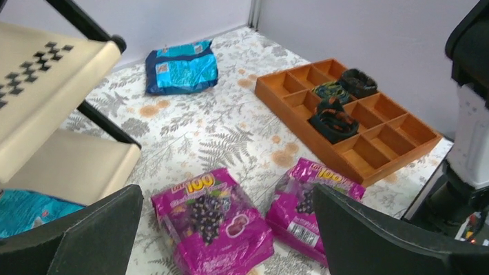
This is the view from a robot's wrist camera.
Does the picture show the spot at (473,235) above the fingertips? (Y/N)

N

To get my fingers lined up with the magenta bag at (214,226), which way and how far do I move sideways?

2.5cm left

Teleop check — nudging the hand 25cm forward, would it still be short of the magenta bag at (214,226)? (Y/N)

N

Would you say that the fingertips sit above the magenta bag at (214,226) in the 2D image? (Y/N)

Y

